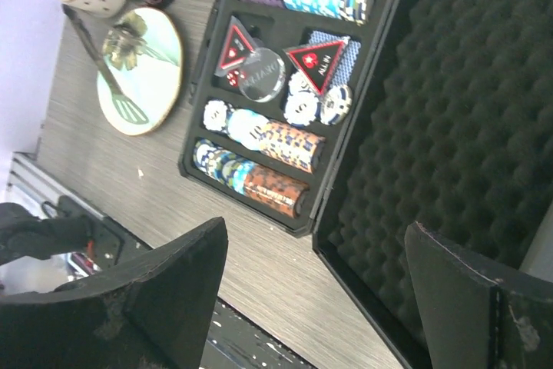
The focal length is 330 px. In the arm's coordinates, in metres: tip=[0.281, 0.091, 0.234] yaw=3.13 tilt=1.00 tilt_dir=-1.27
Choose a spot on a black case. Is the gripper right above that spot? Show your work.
Black case: at (283, 24)
Going straight down, the gripper lands at: (387, 219)
Error right in the image ~ -0.117 m
Error up in the image ~ 0.206 m
Image right, in the arm's axes = (cos(yaw), sin(yaw)) = (cos(3.13), sin(3.13)) = (-1.000, 0.012)
Image up, in the arm's axes = (-sin(yaw), cos(yaw)) = (-0.012, -1.000)
Move = error right * image right + error up * image up = -0.117 * (-1.000, 0.012) + 0.206 * (-0.012, -1.000) = (0.115, -0.207) m
Target = tip + move = (0.281, 0.091) + (0.115, -0.207) = (0.396, -0.116) m
Length of the move = sqrt(0.115**2 + (-0.207)**2) = 0.237 m
Lined up (within 0.02 m)? 0.237 >= 0.02, so no
